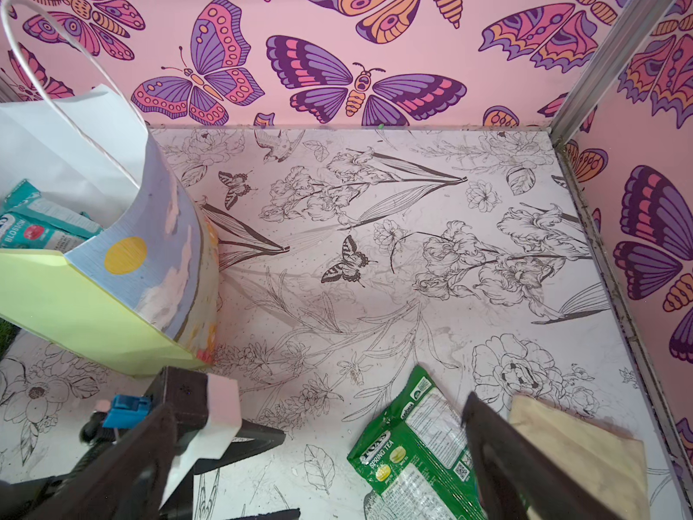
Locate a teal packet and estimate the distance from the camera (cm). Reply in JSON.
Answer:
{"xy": [31, 224], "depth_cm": 24.7}

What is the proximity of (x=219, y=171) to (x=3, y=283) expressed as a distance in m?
0.412

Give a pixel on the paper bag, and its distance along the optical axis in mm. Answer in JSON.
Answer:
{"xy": [44, 292], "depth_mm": 197}

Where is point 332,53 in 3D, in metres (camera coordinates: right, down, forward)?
(-0.028, -0.349, 0.525)

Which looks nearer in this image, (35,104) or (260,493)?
(35,104)

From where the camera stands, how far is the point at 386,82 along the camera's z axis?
1.857 ft

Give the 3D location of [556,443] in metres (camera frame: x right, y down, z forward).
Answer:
(0.229, 0.189, 0.353)

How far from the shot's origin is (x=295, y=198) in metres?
0.524

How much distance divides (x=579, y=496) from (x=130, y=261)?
0.838ft

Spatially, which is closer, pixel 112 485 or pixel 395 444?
pixel 112 485

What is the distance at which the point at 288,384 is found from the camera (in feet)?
1.261

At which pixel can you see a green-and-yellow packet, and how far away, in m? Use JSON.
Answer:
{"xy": [419, 450], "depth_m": 0.326}

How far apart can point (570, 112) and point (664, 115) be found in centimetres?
15.4

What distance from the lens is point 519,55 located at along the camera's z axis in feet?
1.731

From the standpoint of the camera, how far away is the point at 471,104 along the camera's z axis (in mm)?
598

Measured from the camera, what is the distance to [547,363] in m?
0.403

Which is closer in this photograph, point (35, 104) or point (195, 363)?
point (35, 104)

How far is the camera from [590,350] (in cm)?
41.1

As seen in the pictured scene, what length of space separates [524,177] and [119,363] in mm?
662

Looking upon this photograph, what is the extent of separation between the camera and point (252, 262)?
466mm
